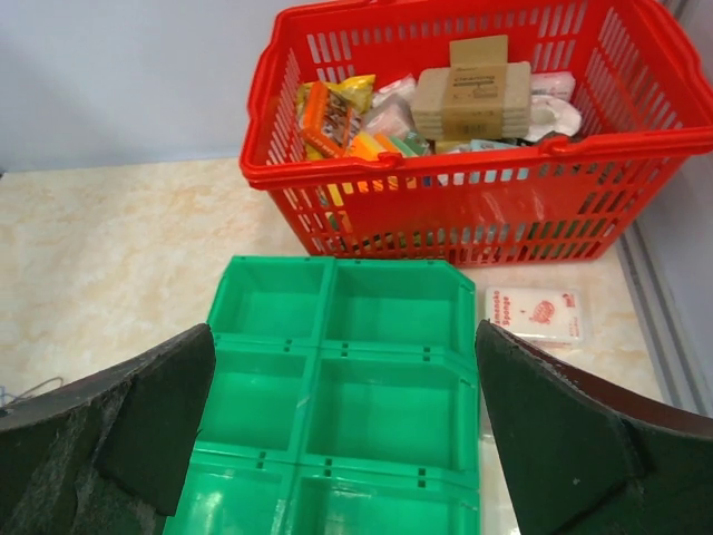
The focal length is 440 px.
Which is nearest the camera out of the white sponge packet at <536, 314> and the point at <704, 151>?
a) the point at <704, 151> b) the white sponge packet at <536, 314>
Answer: a
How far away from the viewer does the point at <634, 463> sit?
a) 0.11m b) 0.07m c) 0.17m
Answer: b
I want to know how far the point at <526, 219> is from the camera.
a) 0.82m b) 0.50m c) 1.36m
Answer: b
